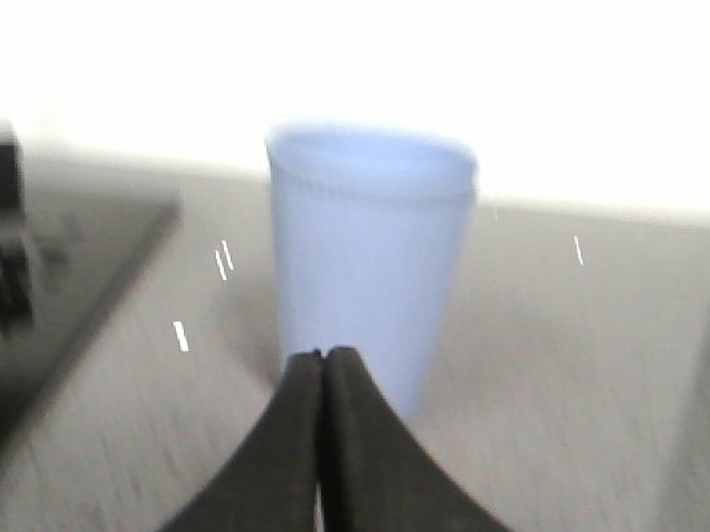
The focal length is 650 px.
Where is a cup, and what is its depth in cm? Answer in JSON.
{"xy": [370, 204], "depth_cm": 21.3}
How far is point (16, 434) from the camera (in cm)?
24.3
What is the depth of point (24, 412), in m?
0.254
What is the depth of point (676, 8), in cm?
51.8
